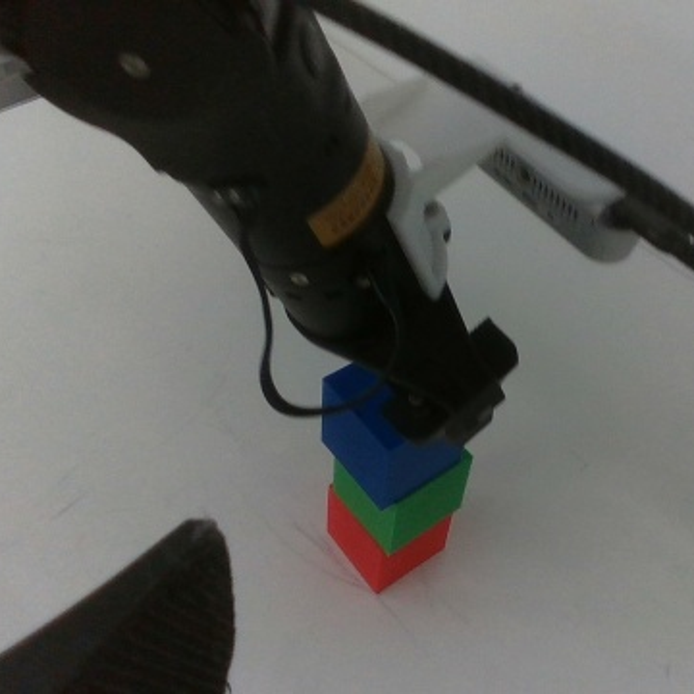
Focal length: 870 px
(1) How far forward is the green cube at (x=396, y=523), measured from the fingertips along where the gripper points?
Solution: 27 centimeters
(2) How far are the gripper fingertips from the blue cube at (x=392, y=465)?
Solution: 27 centimeters
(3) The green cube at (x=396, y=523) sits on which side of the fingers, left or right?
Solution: left
